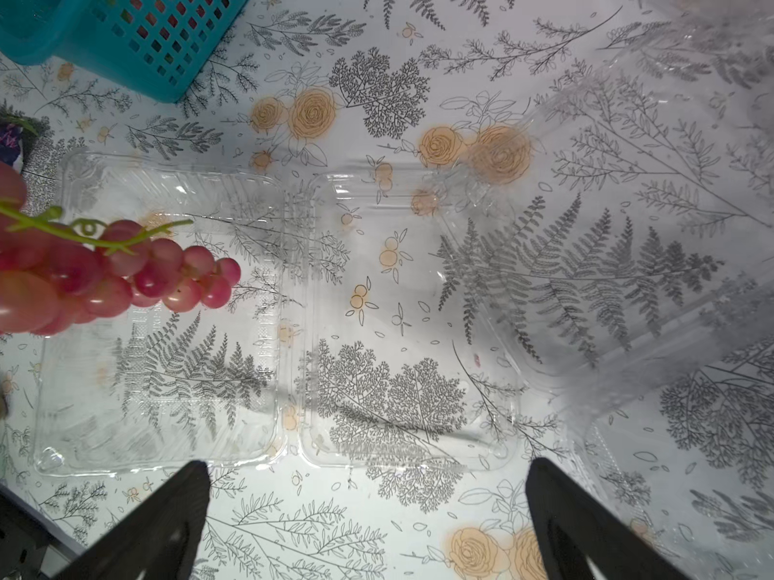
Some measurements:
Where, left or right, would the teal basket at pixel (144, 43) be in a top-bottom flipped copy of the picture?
left
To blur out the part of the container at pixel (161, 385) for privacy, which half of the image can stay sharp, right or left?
right
